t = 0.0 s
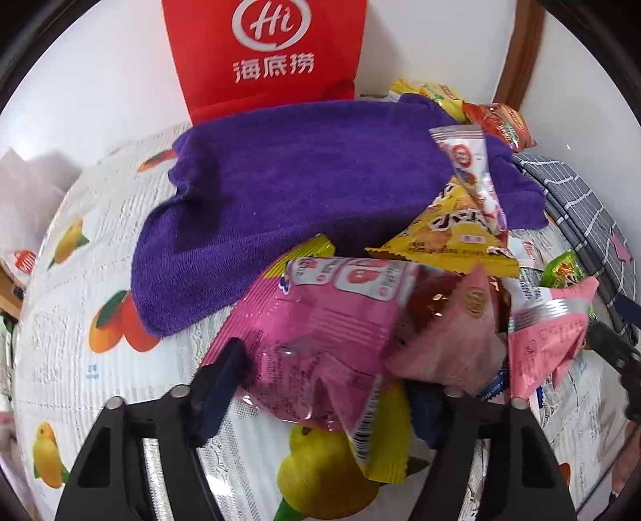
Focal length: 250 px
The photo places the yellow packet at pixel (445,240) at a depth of 9.4 cm.
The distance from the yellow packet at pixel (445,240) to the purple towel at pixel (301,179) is 14.6 cm.
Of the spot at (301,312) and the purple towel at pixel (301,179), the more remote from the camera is the purple towel at pixel (301,179).
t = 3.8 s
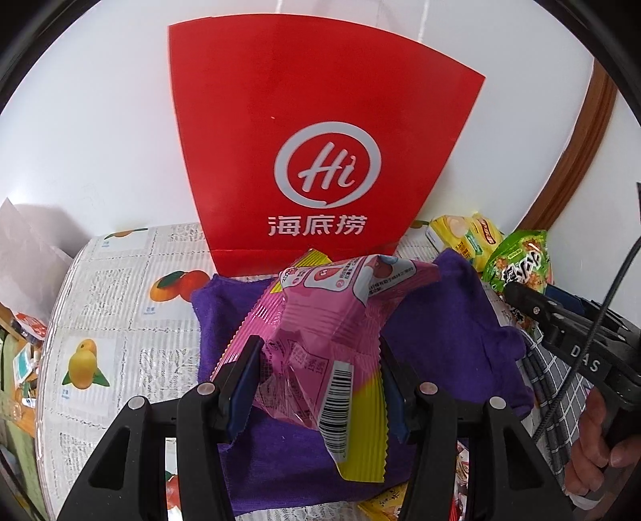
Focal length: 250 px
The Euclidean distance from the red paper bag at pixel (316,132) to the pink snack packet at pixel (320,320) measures 13.1 cm.
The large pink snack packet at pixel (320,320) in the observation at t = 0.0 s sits 9.0 cm from the camera.
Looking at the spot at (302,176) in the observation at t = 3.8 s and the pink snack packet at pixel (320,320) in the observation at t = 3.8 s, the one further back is the spot at (302,176) in the observation at t = 3.8 s.
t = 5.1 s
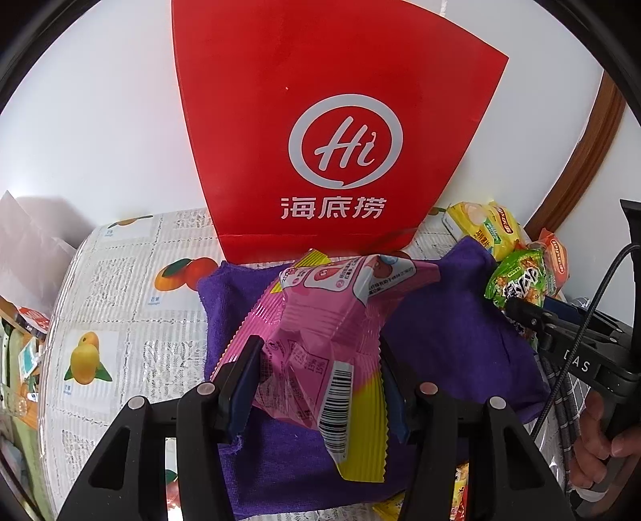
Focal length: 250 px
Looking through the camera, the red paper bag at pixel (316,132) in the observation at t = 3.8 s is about 14.9 cm away.
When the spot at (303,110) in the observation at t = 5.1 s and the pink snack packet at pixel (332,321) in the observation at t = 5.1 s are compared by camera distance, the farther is the spot at (303,110) in the observation at t = 5.1 s.
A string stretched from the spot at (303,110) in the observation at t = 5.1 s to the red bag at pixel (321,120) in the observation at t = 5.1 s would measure 1.4 cm.
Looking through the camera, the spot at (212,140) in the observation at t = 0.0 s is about 22.1 cm away.
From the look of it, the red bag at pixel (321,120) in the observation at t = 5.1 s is 13.7 cm from the camera.
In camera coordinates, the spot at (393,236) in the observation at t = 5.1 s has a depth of 26.7 cm.
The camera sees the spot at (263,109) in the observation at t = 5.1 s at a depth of 12.4 cm.
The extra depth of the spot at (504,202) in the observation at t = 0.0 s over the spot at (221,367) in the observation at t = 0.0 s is 6.9 cm.
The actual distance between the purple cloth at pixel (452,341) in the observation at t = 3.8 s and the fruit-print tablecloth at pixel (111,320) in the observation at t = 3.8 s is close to 42.0 cm.
